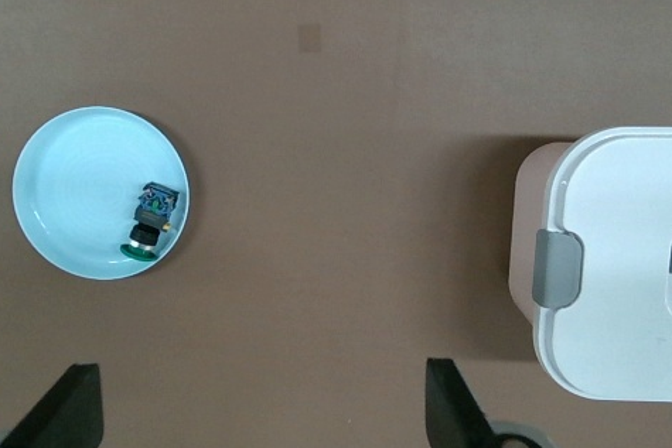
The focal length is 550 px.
### Does the light blue plate at (85, 167) fit in 30cm of space side to side?
Yes

### what depth is the light blue plate at (85, 167) at
In centimeters, please. Reply in plain English.
About 58cm from the camera.

